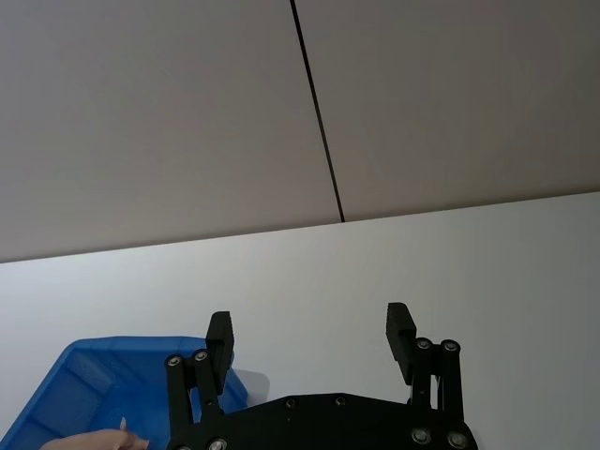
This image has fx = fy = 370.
Question: Length of the straight line joining the spot at pixel column 263, row 278 and the spot at pixel column 44, row 333? Give it in inches.
Answer: 12.1

Question: distance from camera to the spot at pixel column 263, row 278? Give it in inches.
Answer: 18.1

Question: Check which of the spot at pixel column 427, row 148 and the spot at pixel column 298, row 208 is farther from the camera.
Answer: spot at pixel column 298, row 208

Question: Let me know the depth of the spot at pixel column 131, row 112. Give it in inches.
Answer: 17.4

Question: Tell me the distance from the viewpoint to the spot at pixel column 44, row 333. Give it in inches.
Answer: 19.2

Question: Depth to the spot at pixel column 381, row 231, please. Give it in inches.
Answer: 18.4

Question: Say how far the spot at pixel column 131, row 112 is from the spot at pixel column 298, row 208. Give it in inches.
Answer: 9.4

